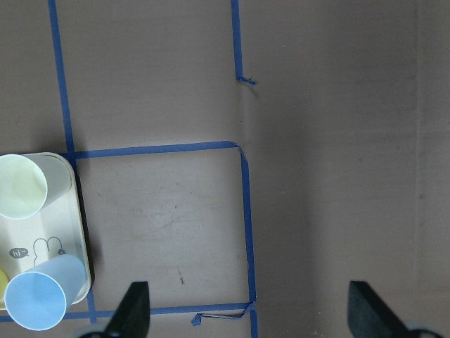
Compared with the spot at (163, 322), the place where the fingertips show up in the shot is higher.
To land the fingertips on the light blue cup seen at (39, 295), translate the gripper 267 millimeters to the left, 141 millimeters down and 268 millimeters forward.
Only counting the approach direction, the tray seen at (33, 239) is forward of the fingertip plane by 305 millimeters.
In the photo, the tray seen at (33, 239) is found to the left of the gripper.
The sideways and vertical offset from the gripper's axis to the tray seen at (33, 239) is 294 millimeters to the left and 76 millimeters down.
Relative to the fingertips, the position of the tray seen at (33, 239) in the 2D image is higher.
